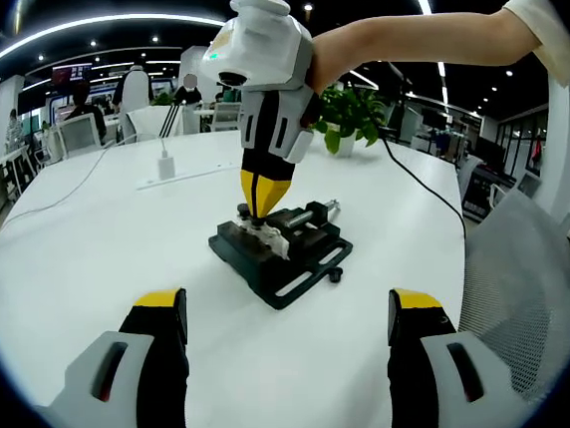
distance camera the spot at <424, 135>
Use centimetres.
The camera is 394.6 cm from the spot at <424, 135>.
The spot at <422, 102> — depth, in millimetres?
Estimated at 4221 mm.
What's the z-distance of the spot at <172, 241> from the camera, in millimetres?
Around 259 mm.
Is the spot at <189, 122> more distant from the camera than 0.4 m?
yes
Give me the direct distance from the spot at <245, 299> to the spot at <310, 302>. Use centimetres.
About 6.6 cm, straight-line.
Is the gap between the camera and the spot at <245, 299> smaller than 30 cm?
yes
